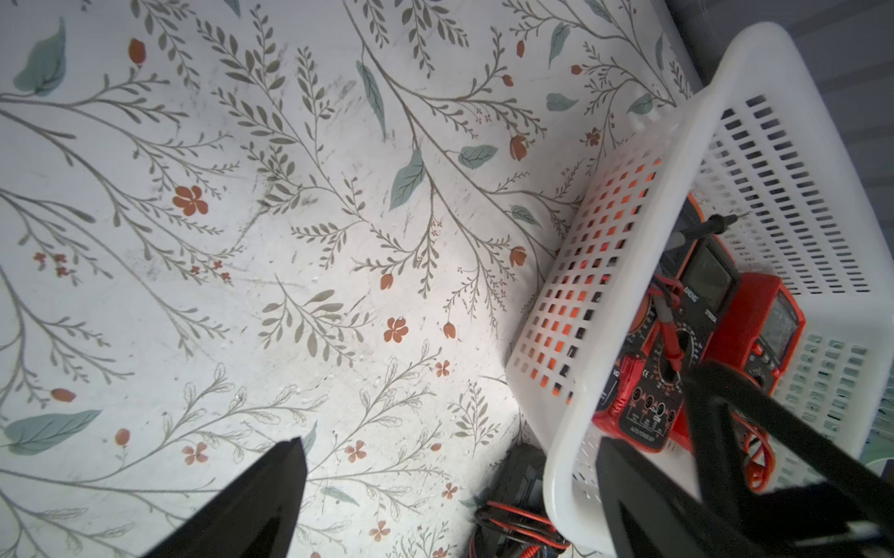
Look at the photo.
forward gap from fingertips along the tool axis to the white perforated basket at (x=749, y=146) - 16.5 cm
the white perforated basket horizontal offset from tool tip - 20.6 cm to the right
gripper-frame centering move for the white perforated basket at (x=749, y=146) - 20.6 cm to the right, 6.8 cm up
